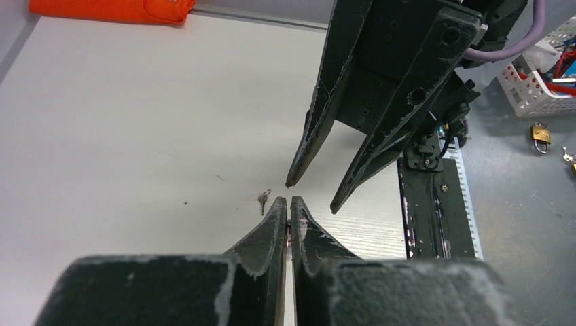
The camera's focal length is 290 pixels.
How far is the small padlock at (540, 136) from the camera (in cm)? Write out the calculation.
True size ≈ 6.6 cm
Opposite edges: (539, 122), (542, 153)
Size in pixels = √((542 − 539)² + (153 − 122)²) = 31 px
Depth = focal length × true size ÷ size in pixels = 290 × 6.6 ÷ 31 = 61.7 cm
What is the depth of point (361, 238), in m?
0.468
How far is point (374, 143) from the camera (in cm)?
16.9
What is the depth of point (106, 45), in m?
0.561
